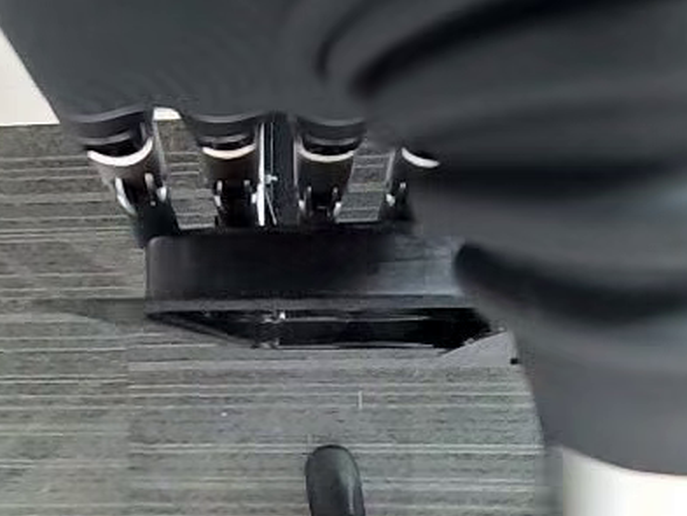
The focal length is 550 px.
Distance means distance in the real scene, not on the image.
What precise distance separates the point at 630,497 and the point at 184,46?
77 millimetres

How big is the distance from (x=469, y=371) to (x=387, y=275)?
1.863 ft

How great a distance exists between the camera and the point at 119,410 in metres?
0.657

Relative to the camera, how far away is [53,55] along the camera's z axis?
0.082m

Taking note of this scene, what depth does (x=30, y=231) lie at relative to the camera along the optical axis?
2.280 ft

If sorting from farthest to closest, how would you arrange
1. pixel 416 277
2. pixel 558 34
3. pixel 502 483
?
pixel 502 483 > pixel 416 277 > pixel 558 34

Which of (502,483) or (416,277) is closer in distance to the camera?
(416,277)

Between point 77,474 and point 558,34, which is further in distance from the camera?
point 77,474

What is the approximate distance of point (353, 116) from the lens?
0.223 feet

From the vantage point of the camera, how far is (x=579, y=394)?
61 millimetres

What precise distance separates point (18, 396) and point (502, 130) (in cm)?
77.0

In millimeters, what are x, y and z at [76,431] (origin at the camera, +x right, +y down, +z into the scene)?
(-341, 219, 656)

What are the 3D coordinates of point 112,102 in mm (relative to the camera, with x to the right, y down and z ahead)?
(-36, -24, 90)

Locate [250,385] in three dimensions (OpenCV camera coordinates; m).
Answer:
(-0.116, 0.158, 0.656)

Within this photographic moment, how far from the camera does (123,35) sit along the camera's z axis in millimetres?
73

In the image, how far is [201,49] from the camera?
0.230ft

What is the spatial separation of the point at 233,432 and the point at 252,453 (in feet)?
0.117

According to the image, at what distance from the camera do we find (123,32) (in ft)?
0.238

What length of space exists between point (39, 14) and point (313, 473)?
2.023 feet

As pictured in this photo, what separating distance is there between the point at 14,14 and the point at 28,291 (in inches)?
27.97

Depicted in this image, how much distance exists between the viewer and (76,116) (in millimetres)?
99

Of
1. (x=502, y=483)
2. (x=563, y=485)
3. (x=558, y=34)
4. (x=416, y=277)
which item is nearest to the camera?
(x=558, y=34)

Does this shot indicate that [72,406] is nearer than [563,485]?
No
